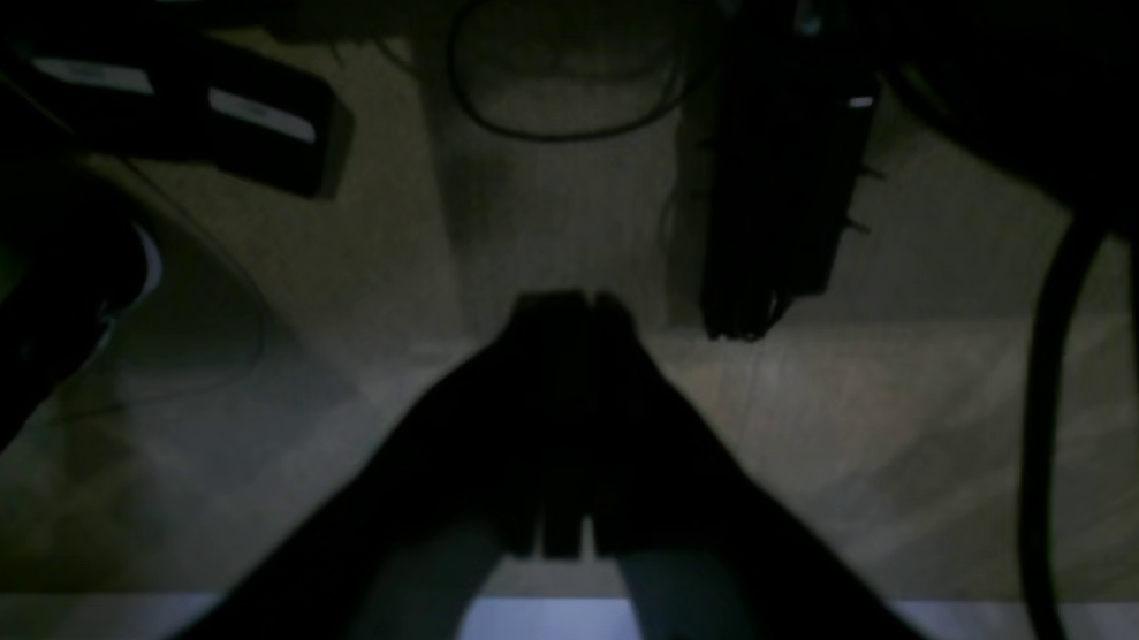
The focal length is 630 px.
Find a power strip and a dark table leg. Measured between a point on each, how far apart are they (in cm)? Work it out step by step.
Power strip: at (152, 99), depth ≈ 54.0 cm
Dark table leg: at (783, 204), depth ≈ 57.4 cm
Gap in the image plane ≈ 56.5 cm
Depth gap = 57.4 − 54.0 = 3.4 cm
Straight-line distance = √(gap in the image plane² + depth gap²) = √(56.5² + 3.4²) = 56.6 cm
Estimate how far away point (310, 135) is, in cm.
55.6
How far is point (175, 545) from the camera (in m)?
1.13
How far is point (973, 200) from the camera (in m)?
0.61
